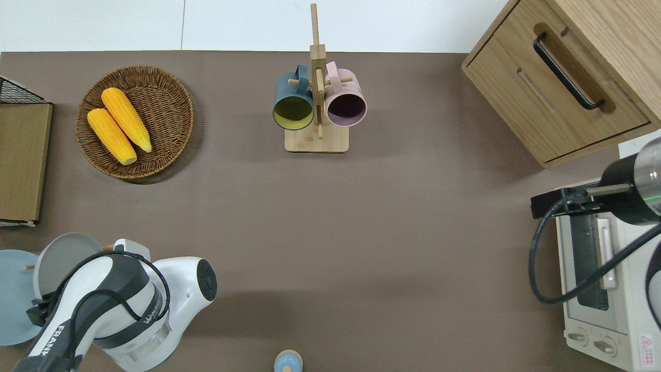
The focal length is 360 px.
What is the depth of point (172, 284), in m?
0.549
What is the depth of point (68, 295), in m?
0.436
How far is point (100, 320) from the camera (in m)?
0.428
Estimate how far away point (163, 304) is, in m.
0.512
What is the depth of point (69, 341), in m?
0.392
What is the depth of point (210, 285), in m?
0.576
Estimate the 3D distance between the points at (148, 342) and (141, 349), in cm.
1.2
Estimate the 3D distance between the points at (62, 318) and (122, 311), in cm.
6.0
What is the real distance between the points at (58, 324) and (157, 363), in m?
0.147
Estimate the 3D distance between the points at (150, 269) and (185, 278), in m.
0.069
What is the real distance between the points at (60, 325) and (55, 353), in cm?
3.5
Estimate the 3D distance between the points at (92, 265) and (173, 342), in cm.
15.7
